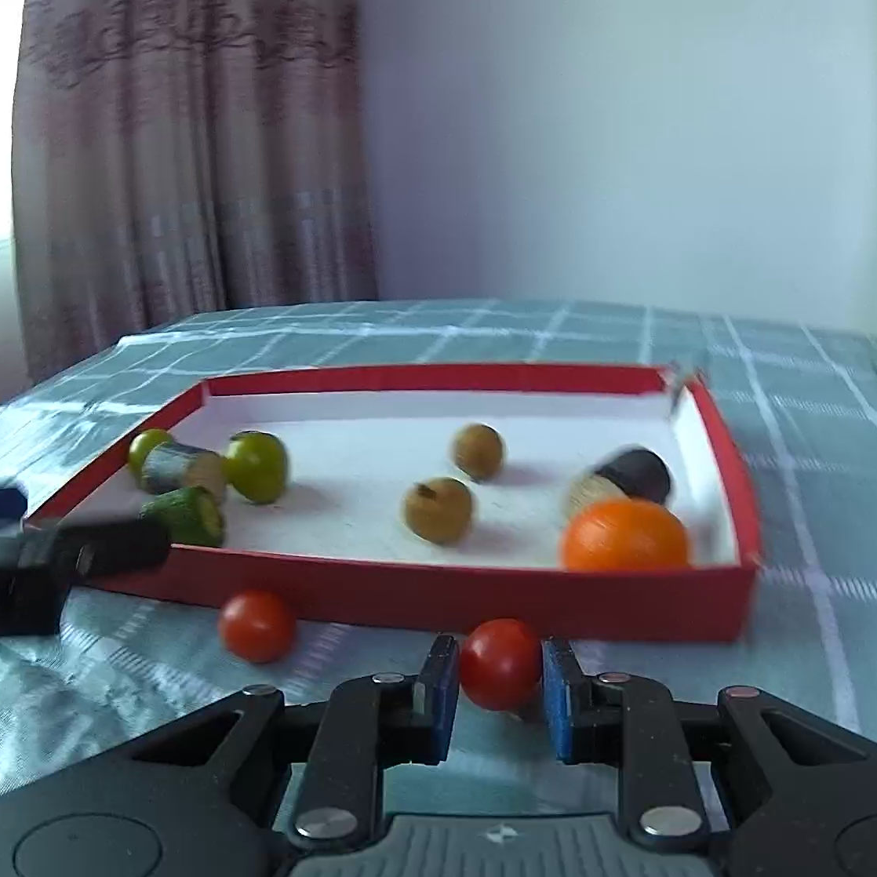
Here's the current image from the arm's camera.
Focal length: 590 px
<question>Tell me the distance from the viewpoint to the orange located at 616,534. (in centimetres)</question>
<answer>19 centimetres</answer>
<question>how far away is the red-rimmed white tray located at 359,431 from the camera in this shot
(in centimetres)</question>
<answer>35 centimetres</answer>
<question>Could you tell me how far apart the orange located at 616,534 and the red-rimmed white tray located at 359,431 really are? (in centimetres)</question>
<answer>21 centimetres</answer>
